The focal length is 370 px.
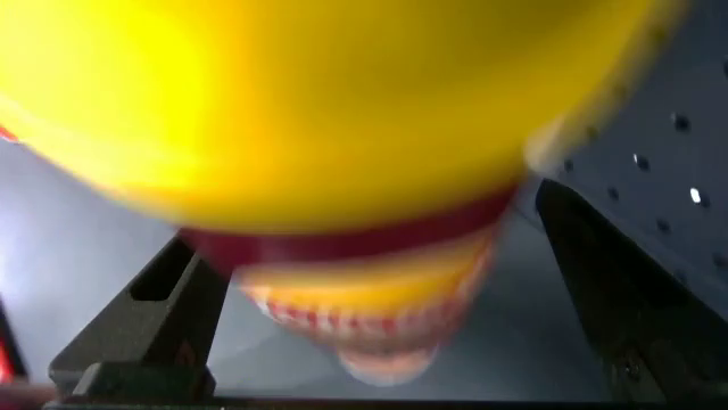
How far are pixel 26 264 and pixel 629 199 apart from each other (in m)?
0.364

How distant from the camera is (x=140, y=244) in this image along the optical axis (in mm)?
257

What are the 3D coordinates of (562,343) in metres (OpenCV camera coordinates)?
(0.111, 0.076, 0.208)

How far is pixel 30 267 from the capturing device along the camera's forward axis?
25.2 centimetres

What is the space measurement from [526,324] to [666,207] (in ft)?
0.302

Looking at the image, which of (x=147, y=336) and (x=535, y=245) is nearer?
(x=147, y=336)

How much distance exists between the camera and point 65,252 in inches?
10.11

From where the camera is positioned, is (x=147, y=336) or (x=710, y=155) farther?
(x=710, y=155)

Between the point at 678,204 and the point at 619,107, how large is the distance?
0.161 feet

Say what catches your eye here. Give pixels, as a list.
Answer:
- can (375,171)

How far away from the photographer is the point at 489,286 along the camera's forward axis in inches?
8.90

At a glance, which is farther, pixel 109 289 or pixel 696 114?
pixel 109 289

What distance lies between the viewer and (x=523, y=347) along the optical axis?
0.681ft

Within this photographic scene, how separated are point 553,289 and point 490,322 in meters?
0.044

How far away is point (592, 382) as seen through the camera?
197 mm

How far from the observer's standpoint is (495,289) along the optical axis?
224 mm

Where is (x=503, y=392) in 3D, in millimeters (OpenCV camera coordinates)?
(74, 98, 198)

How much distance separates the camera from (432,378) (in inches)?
7.99
